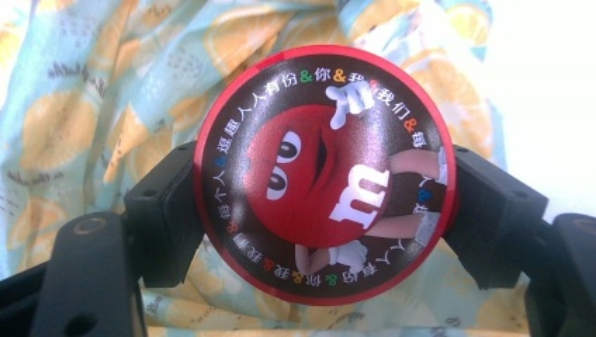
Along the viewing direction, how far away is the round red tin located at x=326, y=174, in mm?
81
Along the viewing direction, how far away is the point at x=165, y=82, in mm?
152
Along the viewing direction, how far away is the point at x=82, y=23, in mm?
140
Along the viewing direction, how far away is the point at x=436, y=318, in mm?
141
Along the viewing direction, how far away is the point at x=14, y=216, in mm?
139
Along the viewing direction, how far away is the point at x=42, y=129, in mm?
141
